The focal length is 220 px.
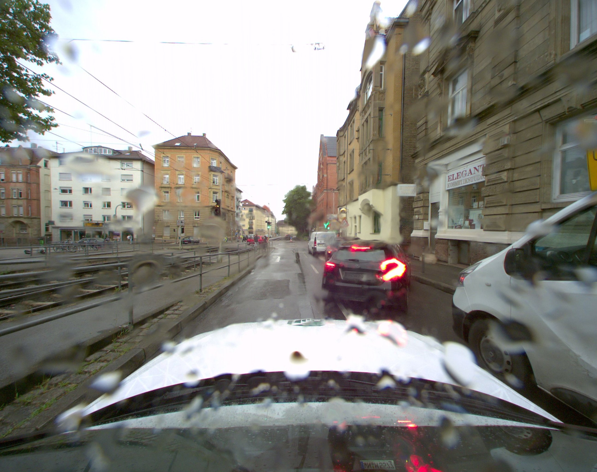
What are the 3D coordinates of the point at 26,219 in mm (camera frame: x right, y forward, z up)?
(-55208, 44700, 3014)

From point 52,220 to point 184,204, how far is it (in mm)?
26526

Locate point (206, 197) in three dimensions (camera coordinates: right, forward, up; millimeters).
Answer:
(-20060, 46499, 7551)

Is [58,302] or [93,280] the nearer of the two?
[58,302]

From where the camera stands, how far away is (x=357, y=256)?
4.51 metres

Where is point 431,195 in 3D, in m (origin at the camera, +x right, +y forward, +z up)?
(6.34, 10.98, 1.89)

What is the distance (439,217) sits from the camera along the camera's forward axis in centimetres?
1005

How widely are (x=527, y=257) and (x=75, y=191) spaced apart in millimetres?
65543

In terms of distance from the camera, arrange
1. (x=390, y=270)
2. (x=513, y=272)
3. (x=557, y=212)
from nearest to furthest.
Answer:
(x=557, y=212), (x=513, y=272), (x=390, y=270)

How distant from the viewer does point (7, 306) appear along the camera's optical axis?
538 centimetres

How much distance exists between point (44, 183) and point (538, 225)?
72240mm

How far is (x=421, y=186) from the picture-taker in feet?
36.6

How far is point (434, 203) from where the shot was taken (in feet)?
36.4

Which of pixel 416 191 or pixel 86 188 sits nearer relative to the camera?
pixel 416 191

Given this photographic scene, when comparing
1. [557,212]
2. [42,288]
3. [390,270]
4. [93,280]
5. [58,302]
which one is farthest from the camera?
[93,280]

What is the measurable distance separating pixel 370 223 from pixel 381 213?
2793 millimetres

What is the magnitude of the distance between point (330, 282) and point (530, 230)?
330 centimetres

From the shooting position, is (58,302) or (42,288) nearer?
(58,302)

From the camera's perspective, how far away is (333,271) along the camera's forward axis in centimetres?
476

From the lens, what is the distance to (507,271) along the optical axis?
1.99 m

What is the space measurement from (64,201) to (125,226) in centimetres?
1298

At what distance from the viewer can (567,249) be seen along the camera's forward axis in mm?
1688

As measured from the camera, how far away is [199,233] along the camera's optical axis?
46.9 metres
